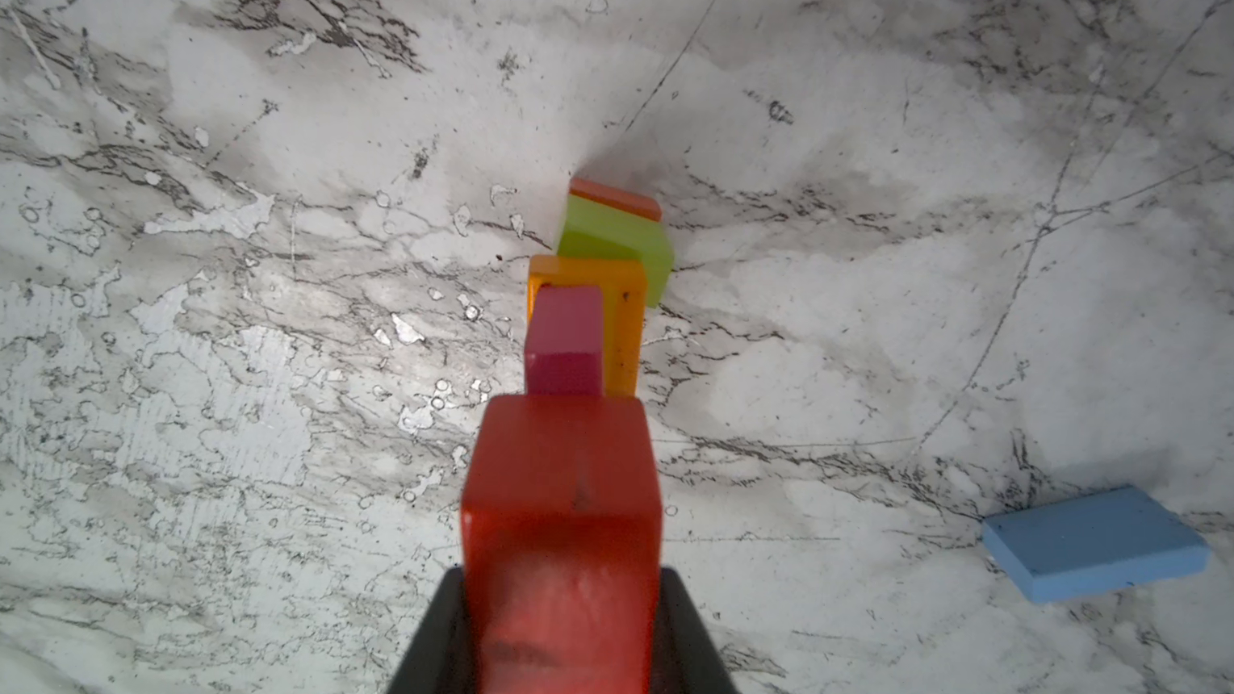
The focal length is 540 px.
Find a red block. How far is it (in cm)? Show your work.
Location: (558, 503)
Edge pixels: (466, 593), (656, 593)
Apparent span = 656 - 466 = 190 px
Real span ≈ 2.8 cm
Distance = focal length · real span / apparent span = 540 · 2.8 / 190 = 8.0 cm
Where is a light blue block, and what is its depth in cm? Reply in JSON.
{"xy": [1097, 544], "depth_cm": 20.8}
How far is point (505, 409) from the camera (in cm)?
9.6
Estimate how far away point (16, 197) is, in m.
0.18
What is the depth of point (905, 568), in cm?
24.2
